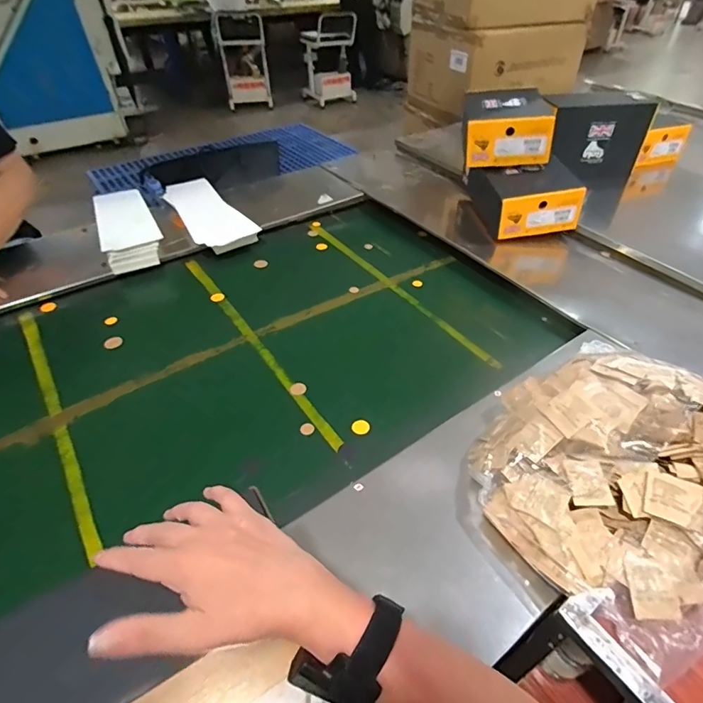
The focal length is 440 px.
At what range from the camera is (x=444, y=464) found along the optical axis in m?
0.673

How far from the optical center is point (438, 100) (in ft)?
7.098

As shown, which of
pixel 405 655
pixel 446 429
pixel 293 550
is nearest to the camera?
pixel 405 655

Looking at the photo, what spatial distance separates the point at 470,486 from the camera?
646mm

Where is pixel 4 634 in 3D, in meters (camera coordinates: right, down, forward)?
(-0.254, 0.209, 0.348)

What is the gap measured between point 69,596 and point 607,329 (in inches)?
35.09

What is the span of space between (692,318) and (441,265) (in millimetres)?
547

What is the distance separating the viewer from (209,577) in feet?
1.057

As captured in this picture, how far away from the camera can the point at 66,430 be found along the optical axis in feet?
2.525

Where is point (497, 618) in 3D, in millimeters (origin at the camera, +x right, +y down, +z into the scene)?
(173, 312, 514)

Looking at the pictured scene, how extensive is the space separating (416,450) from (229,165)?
3.773 ft

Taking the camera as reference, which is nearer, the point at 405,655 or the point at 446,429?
the point at 405,655

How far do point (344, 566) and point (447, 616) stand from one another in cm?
13.9

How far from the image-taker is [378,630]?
29.9 centimetres

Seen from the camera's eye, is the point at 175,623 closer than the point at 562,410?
Yes

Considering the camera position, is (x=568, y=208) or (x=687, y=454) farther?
(x=568, y=208)

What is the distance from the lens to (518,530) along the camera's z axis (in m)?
0.544

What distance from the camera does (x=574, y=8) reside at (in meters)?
1.848

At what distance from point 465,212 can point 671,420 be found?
919 mm

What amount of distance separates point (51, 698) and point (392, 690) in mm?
232

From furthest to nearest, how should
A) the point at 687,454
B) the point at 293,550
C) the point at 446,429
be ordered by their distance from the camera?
1. the point at 446,429
2. the point at 687,454
3. the point at 293,550

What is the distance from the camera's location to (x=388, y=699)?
28.3cm

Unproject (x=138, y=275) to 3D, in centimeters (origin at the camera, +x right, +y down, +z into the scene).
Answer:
(-50.9, -18.4, 110.5)
